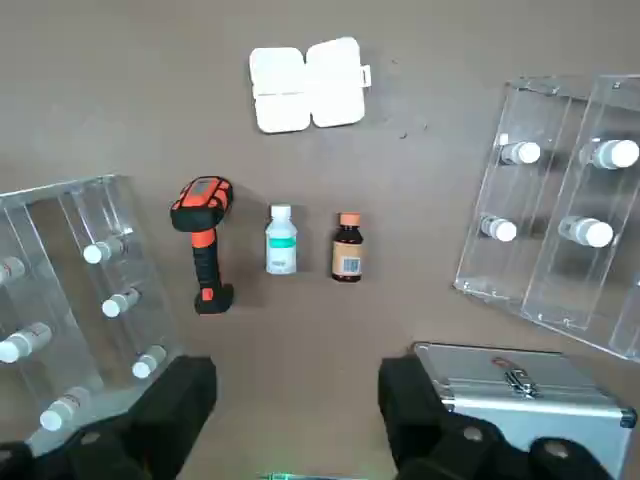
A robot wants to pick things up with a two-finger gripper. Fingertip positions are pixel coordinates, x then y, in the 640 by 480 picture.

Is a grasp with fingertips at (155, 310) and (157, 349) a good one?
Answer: No

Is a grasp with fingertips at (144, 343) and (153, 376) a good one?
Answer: Yes

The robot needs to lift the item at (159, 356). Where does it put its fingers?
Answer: [[139, 350], [162, 370]]

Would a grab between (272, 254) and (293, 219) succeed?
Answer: No

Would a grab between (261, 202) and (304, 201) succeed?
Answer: No

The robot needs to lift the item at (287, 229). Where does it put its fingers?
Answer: [[261, 237], [304, 237]]

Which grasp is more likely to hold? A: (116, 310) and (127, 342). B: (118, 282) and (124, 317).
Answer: B

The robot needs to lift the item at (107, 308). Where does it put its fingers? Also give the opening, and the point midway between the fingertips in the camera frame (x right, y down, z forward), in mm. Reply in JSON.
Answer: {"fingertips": [[113, 287], [132, 313]], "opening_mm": 49, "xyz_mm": [-311, 88, 598]}

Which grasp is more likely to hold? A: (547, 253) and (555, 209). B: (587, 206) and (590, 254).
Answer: B

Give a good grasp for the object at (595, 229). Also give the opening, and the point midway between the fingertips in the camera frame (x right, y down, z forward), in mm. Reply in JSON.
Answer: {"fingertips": [[577, 250], [594, 210]], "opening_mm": 52, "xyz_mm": [329, -17, 480]}

